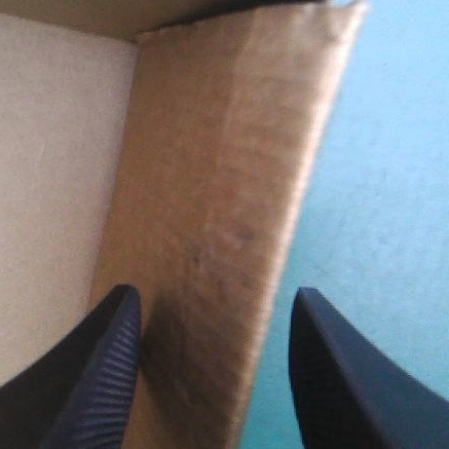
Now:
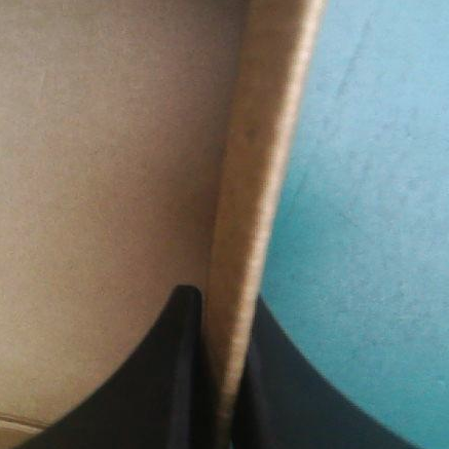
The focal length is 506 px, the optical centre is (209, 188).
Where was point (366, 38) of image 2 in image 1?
[338, 107]
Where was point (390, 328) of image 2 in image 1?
hidden
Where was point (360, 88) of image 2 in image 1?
[333, 152]
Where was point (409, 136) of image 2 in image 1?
[379, 195]
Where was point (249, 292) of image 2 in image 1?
moved
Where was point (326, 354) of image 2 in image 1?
hidden
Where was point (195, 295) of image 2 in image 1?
on the gripper
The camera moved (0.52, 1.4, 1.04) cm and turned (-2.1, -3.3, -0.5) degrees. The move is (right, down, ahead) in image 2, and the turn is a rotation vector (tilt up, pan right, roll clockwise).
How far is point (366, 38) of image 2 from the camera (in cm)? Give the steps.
Same point in image 1: (338, 107)
Lens distortion: small
Without the rotation = (338, 107) rotated by (2.1, 3.3, 0.5) degrees = (371, 88)
Parallax in y = 88 - 38 = 50 px
Pixels from centre = 88 - 188 = -100 px
Depth = (focal length × move down - pixels from centre × move ahead) / parallax = (506 × 1.4 - (-100) × 1.04) / 50 = (708.4 - (-104)) / 50 = 812.4 / 50 = 16.2 cm
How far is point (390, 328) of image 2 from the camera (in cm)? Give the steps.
Same point in image 1: hidden, so can't triangulate
Estimated depth ≈ 18.3 cm
